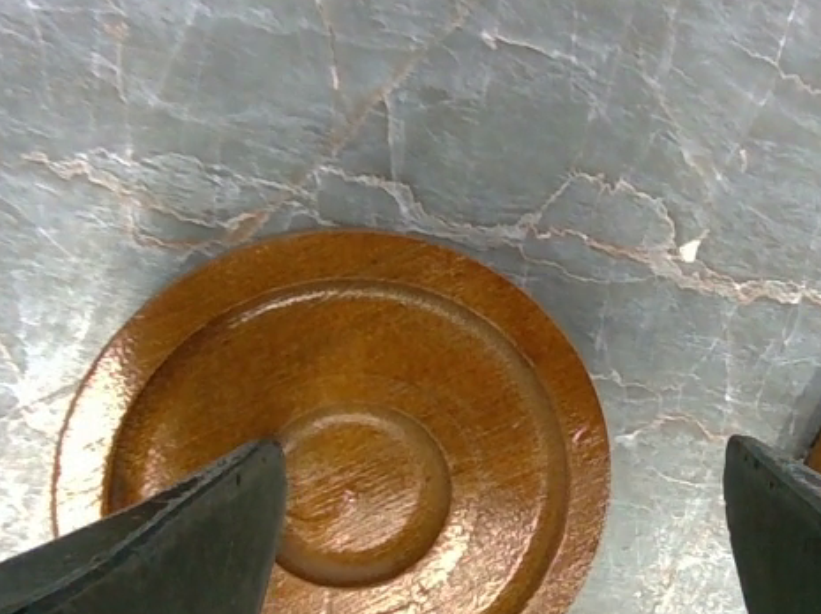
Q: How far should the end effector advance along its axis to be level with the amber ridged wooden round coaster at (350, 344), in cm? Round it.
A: Around 2 cm
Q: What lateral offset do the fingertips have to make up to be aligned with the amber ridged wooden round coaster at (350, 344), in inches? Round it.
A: Left by 1 in
